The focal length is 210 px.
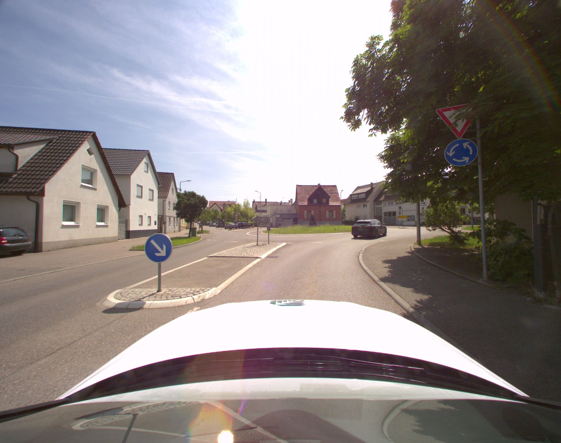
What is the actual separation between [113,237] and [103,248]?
4.94 metres

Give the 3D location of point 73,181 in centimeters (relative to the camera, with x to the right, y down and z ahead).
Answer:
(-1290, -233, 1283)

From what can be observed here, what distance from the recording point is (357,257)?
8.00m

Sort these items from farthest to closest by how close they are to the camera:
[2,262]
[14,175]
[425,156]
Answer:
[14,175], [2,262], [425,156]

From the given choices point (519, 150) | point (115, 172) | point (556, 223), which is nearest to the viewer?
point (556, 223)

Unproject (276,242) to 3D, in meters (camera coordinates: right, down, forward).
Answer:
(-0.51, 1.43, 13.91)

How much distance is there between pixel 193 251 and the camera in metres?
10.9

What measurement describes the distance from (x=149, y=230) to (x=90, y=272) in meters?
18.8

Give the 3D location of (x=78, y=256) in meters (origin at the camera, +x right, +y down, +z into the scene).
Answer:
(-9.18, 1.60, 9.37)

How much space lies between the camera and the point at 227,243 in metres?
14.9

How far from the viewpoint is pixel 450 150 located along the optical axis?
4.66m

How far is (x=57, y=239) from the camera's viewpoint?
11.8 meters

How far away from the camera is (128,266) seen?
7317 mm

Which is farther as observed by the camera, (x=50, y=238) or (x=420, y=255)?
(x=50, y=238)

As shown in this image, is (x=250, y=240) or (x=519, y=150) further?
(x=250, y=240)

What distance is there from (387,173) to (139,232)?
22.9m

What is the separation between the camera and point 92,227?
47.3 ft

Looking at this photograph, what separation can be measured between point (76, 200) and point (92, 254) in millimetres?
5737

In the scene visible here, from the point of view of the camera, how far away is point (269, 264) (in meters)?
7.34

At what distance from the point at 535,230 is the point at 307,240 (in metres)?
12.1

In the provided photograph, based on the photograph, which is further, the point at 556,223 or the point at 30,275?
the point at 30,275

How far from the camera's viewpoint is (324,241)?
47.2ft

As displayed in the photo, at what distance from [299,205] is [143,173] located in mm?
30089
